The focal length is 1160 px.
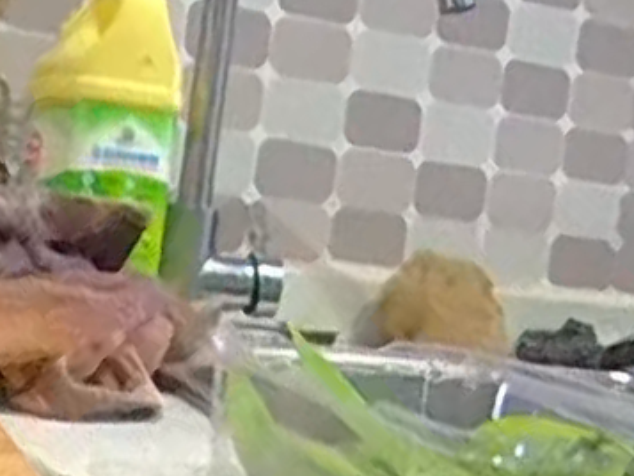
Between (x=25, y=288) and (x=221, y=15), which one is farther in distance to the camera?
(x=221, y=15)

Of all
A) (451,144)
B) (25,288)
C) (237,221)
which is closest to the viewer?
(25,288)

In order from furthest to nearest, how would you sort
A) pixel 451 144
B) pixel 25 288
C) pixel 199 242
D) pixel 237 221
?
1. pixel 451 144
2. pixel 237 221
3. pixel 199 242
4. pixel 25 288

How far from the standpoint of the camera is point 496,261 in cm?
105.5

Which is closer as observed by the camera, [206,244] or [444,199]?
[206,244]

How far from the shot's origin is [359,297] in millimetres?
973

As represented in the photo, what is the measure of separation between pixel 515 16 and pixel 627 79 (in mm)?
132

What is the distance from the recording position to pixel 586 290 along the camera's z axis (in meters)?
1.080

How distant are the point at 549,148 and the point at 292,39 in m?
0.267

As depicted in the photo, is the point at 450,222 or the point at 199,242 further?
the point at 450,222

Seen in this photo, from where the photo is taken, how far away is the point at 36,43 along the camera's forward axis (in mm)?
797

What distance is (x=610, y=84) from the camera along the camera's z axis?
1064mm

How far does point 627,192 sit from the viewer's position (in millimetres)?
1098

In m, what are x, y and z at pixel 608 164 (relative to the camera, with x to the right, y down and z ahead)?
(0.266, -0.068, 1.086)

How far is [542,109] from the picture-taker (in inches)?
40.65

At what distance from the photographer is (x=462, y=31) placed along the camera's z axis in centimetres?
99.1

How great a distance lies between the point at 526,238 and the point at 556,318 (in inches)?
2.97

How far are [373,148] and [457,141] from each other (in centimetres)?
8.3

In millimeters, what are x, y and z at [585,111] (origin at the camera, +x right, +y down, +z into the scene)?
(240, -114, 1059)

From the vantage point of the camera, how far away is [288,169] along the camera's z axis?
3.060 feet

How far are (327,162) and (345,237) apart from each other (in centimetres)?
6.6

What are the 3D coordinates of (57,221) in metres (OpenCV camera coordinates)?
(-0.126, -0.008, 0.554)

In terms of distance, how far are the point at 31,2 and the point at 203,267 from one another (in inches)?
9.47
